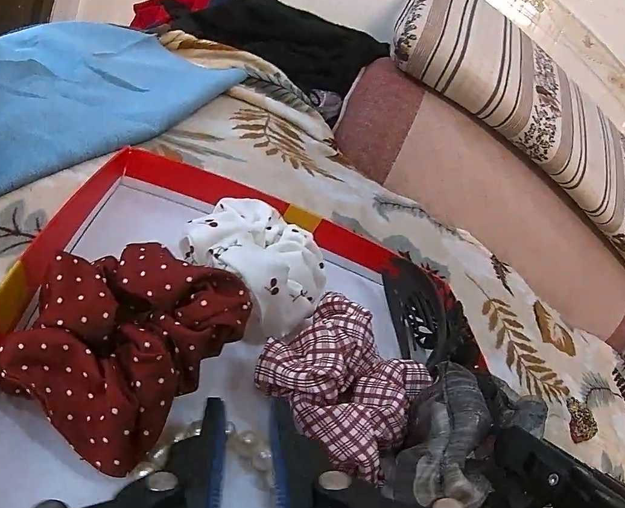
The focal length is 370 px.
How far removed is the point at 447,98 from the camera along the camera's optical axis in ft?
1.824

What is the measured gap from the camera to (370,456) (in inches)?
4.71

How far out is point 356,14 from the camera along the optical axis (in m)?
0.712

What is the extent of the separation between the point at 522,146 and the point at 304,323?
0.547 m

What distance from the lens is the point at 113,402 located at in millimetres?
90

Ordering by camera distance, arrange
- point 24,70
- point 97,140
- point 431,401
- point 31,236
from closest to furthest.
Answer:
point 431,401 < point 31,236 < point 97,140 < point 24,70

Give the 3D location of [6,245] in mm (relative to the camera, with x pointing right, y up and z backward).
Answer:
(-156, 11, -144)

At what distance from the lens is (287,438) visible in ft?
0.299

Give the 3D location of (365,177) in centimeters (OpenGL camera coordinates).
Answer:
(7.9, 11.2, -53.0)

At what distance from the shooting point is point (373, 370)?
0.155 m

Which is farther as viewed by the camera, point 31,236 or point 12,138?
point 12,138

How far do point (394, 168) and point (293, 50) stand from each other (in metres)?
0.285

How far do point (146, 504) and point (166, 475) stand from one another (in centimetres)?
1.2

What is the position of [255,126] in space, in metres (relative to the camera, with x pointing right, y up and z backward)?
(-0.065, 0.160, -0.439)

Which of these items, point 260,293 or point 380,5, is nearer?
point 260,293

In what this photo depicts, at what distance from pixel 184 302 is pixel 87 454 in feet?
0.201

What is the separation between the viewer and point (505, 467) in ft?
0.425

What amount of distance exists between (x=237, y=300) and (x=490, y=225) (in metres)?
0.578

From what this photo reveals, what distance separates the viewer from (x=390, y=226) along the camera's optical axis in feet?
1.342

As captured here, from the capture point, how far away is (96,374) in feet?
0.304

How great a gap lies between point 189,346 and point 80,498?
0.213 ft

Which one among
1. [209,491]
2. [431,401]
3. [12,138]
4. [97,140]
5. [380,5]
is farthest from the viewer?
[380,5]
